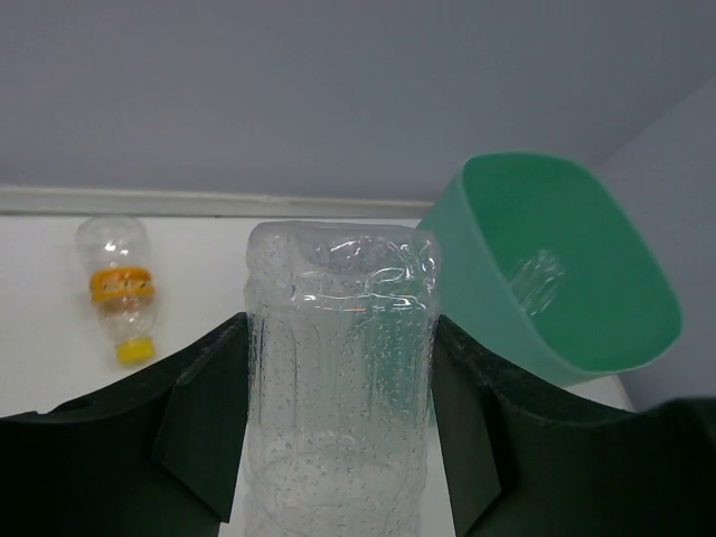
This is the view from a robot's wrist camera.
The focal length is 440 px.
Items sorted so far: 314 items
Input: does the bin seen at <604, 257> exceed 32 inches in distance from the camera
Format: JSON
Output: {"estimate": false}
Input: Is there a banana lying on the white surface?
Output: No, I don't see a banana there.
Input: In this picture, how far from the camera is the point at <434, 454>? I need it in inches. Format: JSON
Output: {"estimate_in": 20.8}
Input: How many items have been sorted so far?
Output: So far, 314 items have been sorted.
Input: Along the viewing direction, how far away is the point at <610, 309>? I need it in inches. Format: JSON
Output: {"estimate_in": 17.6}
Input: Roughly how far is the bin seen at <604, 257> from the point at <286, 68> in the actual scene? I need it in inches. Format: JSON
Output: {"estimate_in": 15.0}
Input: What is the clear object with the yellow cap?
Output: A plastic bottle
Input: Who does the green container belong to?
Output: I can't tell from the photo who owns it.
